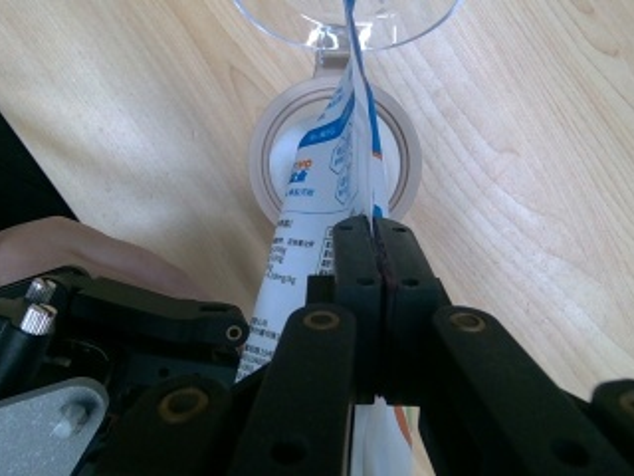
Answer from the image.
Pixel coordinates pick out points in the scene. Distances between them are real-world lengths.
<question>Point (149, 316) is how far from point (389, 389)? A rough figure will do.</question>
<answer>9 centimetres</answer>
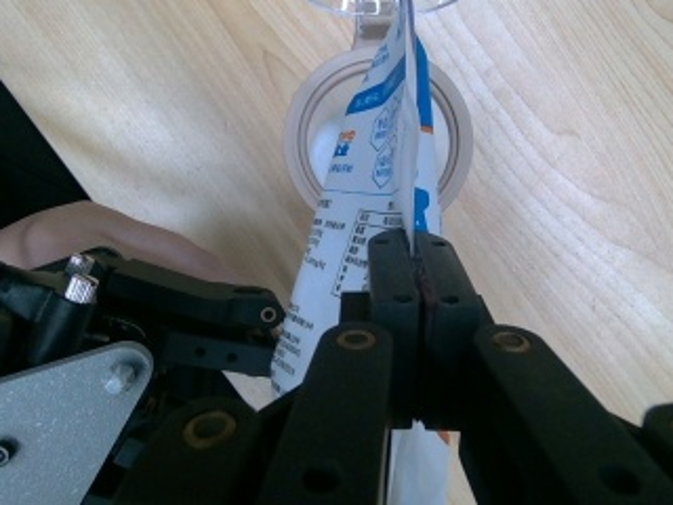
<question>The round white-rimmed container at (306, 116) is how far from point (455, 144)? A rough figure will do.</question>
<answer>6 centimetres</answer>
